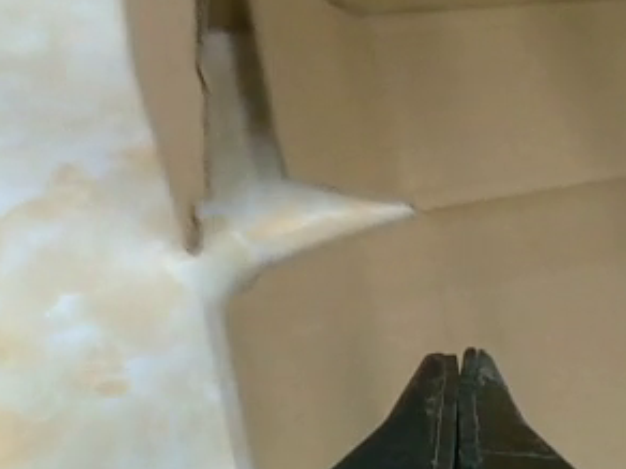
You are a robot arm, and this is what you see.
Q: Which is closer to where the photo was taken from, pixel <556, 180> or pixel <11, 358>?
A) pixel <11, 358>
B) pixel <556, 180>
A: A
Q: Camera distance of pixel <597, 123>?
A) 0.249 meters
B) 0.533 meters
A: A
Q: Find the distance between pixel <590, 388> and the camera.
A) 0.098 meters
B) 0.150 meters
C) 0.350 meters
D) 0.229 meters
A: D
